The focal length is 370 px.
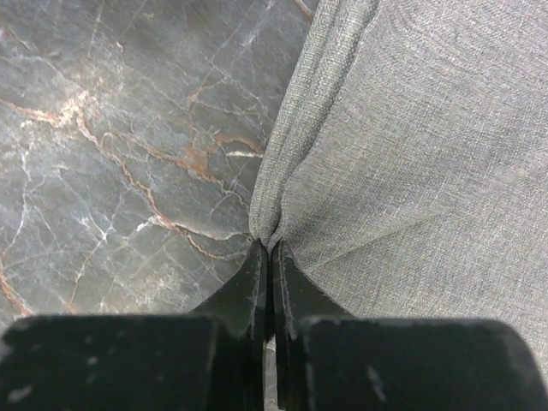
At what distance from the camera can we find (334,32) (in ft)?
0.455

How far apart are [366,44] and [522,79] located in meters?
0.069

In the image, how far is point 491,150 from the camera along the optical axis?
0.512ft

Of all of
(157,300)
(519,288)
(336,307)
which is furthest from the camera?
(519,288)

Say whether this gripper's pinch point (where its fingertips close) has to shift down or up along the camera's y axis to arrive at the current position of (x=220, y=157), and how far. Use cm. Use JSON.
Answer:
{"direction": "up", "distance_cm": 3.6}

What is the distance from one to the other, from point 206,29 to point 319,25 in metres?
0.042

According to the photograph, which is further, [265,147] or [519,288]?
[519,288]

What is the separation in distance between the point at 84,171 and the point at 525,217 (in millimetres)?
190

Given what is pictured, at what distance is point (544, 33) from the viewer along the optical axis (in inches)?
5.95

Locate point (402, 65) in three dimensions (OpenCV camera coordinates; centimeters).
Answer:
(5.1, -5.5, 14.5)

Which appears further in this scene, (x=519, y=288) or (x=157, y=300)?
(x=519, y=288)

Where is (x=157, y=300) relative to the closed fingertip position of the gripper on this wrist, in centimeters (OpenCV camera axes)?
(-4.7, 2.2, 0.3)

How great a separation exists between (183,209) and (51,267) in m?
0.056

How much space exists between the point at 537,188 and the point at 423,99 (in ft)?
0.232

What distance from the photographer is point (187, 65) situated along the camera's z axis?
13.6cm

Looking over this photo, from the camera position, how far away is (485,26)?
0.147 meters

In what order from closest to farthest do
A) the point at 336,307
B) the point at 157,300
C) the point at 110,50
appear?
the point at 336,307 → the point at 110,50 → the point at 157,300

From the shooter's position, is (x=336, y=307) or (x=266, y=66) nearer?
(x=336, y=307)

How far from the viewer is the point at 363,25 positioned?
14.0 cm

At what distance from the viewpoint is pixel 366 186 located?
0.153m

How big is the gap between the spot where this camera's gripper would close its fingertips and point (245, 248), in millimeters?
12

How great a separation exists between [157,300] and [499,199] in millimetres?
155

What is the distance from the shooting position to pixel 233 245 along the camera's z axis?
15.3 centimetres

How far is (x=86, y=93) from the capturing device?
133 mm

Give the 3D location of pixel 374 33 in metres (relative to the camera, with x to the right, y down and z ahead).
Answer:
(0.039, -0.066, 0.141)

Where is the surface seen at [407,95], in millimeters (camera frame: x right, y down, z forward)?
(53, -44, 148)

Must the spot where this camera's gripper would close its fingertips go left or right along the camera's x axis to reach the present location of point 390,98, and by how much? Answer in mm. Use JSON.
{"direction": "right", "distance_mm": 48}
